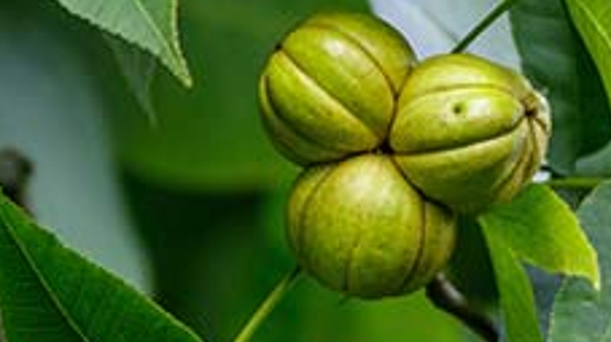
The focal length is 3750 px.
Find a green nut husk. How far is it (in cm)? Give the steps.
Pixel: (469, 130)
Endpoints: (407, 79), (528, 181)
Apparent size = √((528 − 407)² + (181 − 79)²) = 158 px
Real size ≈ 3.3 cm
Depth = focal length × real size ÷ apparent size = 3750 × 3.3 ÷ 158 = 78.3 cm
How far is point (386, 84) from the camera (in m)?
0.788
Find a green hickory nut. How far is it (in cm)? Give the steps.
Pixel: (367, 227)
Endpoints: (289, 200), (448, 259)
Apparent size = √((448 − 289)² + (259 − 200)²) = 170 px
Real size ≈ 3.5 cm
Depth = focal length × real size ÷ apparent size = 3750 × 3.5 ÷ 170 = 77.2 cm
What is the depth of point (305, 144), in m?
0.789
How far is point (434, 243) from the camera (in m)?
0.783
